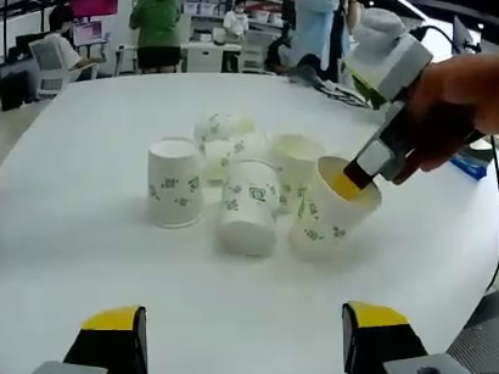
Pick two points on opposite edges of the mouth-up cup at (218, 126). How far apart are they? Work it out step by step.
True size ~ 10.1 cm
Edges: (194, 133), (252, 118)
Size in the image = sqrt((252 - 194)**2 + (133 - 118)**2) = 60 px
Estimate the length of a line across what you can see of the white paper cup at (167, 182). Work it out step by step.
True size ~ 5.6 cm
Edges: (149, 182), (201, 182)
Size in the image = 201 - 149 = 52 px
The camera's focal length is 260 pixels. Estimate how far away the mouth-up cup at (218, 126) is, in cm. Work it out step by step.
Distance from the camera = focal length * true size / size in the image = 260 * 10.1 / 60 = 43.8 cm
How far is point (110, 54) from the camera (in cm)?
338.8
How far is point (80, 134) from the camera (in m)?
0.459
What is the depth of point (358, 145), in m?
0.575
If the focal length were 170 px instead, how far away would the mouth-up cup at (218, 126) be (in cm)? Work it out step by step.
Distance from the camera = focal length * true size / size in the image = 170 * 10.1 / 60 = 28.6 cm
